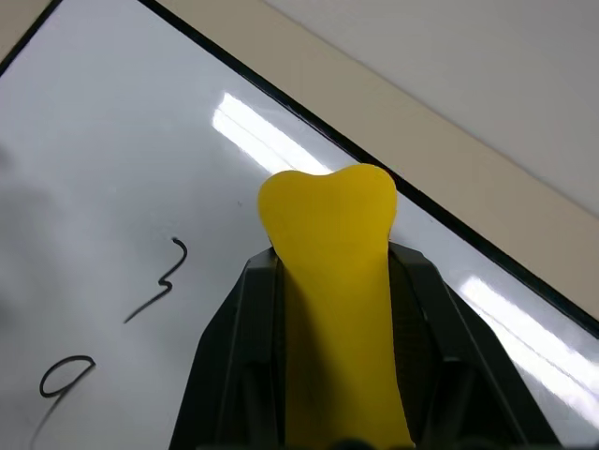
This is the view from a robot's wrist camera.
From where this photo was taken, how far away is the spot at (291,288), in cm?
8.5 cm
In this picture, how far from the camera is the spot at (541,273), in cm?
11.3 cm
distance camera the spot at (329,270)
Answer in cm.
8.5 cm
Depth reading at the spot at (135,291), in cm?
14.2 cm
